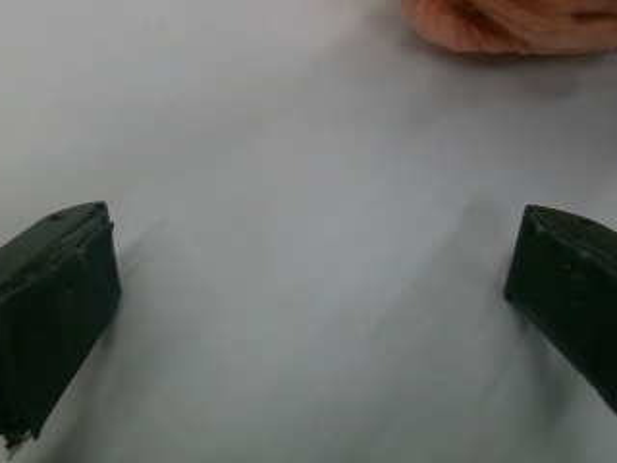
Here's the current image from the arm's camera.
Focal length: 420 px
For the log: distance between pixel (502, 207) and pixel (440, 406)? Report lengths in cm. Answer: roughly 5.3 cm
Pixel (502, 207) is less than 26 cm from camera, true? (yes/no) Answer: yes
Tell me if pixel (600, 108) is nearer to the camera than 20 cm. (yes/no) Answer: yes
What distance separates pixel (66, 43) from the camera? Report lengths in cm. Answer: roughly 11.5 cm
Checking: how far is pixel (565, 27) from my camera right now? Report lengths in cm. Answer: roughly 11.0 cm
Please compute the straight-line distance between pixel (180, 178) and pixel (66, 43). Report lengths in cm. Answer: roughly 5.4 cm
